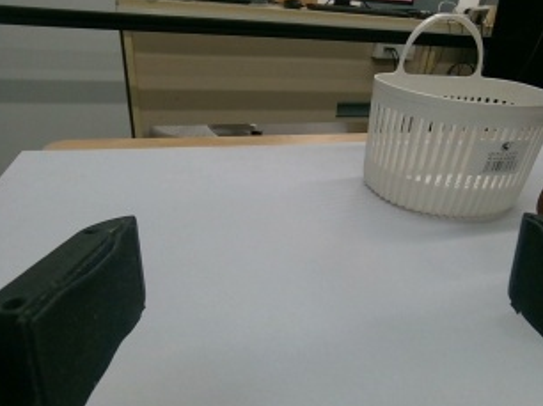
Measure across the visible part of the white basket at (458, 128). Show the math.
True span ≈ 14.3 cm
Edges: (375, 85), (532, 159)
Span in the image = √((532 - 375)² + (159 - 85)²) = 174 px
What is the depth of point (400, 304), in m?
0.23
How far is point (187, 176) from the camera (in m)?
0.37
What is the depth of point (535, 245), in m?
0.08
